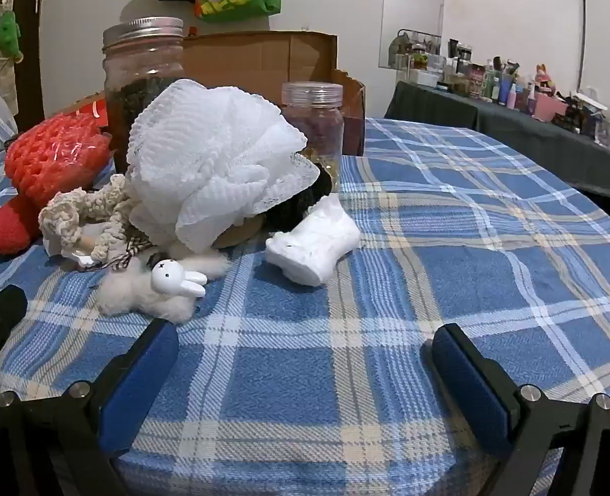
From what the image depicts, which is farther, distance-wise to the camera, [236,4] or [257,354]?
[236,4]

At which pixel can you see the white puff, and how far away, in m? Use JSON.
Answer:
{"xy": [217, 168], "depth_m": 0.114}

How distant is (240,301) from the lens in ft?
0.413

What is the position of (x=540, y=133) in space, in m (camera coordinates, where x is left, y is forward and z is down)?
(-0.698, 0.672, -0.332)

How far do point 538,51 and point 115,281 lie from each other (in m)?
1.940

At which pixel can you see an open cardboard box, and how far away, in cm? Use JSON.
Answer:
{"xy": [267, 53], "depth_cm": 43.9}

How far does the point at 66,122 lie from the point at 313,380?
203mm

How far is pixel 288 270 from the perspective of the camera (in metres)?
0.133

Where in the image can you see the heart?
(9, 226)

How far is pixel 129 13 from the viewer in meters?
0.932

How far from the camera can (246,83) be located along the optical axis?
467 mm

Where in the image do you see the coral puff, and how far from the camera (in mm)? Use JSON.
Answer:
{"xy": [51, 158], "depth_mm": 129}

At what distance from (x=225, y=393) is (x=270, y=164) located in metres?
0.089

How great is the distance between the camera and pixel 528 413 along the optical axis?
0.054 m

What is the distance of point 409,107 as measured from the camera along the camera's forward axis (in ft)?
3.539

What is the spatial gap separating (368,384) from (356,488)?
0.037 metres

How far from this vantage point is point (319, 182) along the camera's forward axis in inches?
6.38

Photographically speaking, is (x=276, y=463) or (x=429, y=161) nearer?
(x=276, y=463)

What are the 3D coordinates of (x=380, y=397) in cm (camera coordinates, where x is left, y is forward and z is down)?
(-2.5, 9.0, 4.9)

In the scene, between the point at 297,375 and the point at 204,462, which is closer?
the point at 204,462

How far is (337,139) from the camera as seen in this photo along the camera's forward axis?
19.6 centimetres

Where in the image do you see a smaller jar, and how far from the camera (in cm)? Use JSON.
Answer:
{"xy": [312, 123], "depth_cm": 18.2}

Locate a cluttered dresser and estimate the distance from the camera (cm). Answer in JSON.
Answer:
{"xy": [506, 93], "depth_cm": 103.0}
